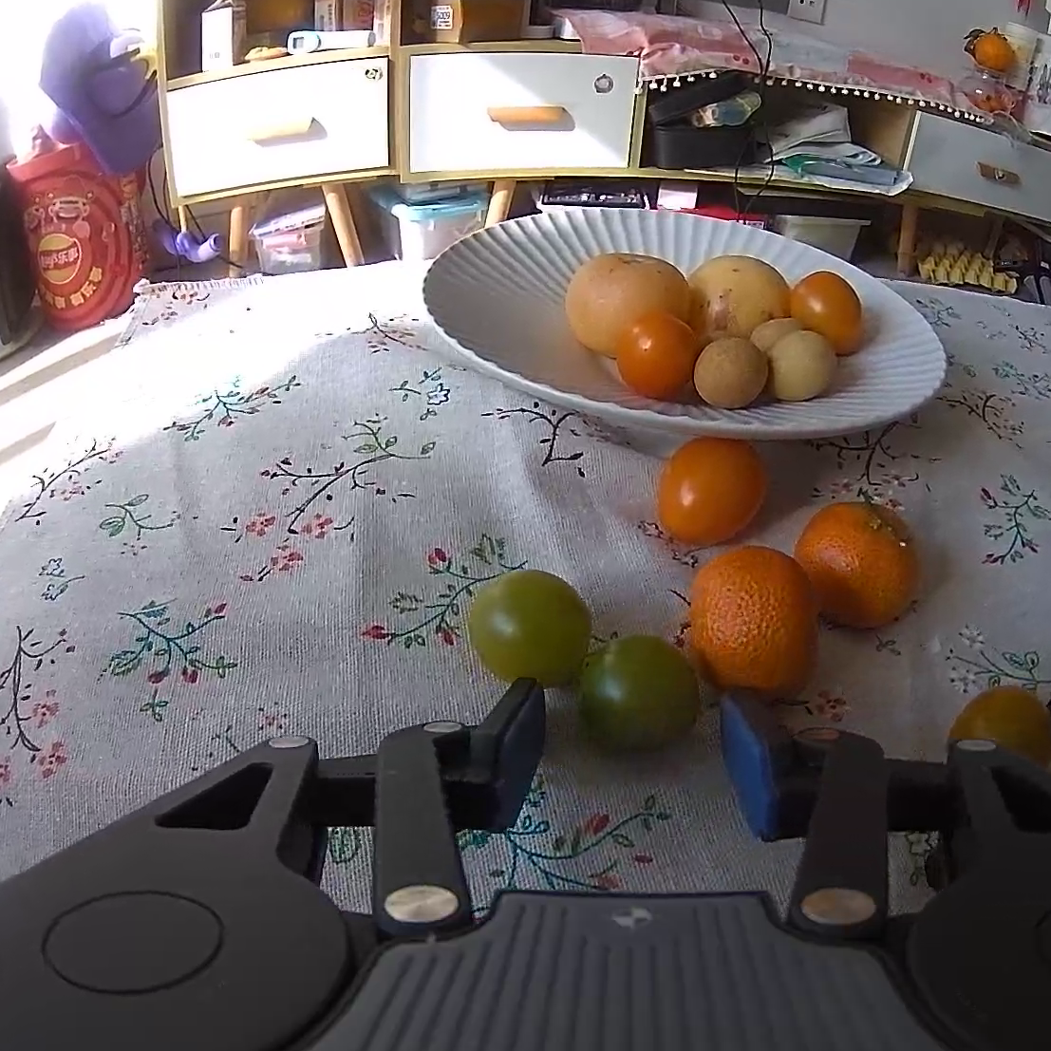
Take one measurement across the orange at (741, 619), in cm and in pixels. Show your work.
Actual size ~ 3.0 cm
Edge pixels: (689, 616), (816, 625)
Size in pixels = sqrt((816 - 689)**2 + (625 - 616)**2) = 127 px
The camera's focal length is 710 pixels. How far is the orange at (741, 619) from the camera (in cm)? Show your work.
Distance from the camera = focal length * actual size / size in pixels = 710 * 3.0 / 127 = 16.8 cm
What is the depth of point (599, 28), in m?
0.905
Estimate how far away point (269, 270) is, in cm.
103.9
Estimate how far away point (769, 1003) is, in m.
0.048
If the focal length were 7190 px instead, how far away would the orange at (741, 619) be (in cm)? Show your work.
Distance from the camera = focal length * actual size / size in pixels = 7190 * 3.0 / 127 = 169.8 cm
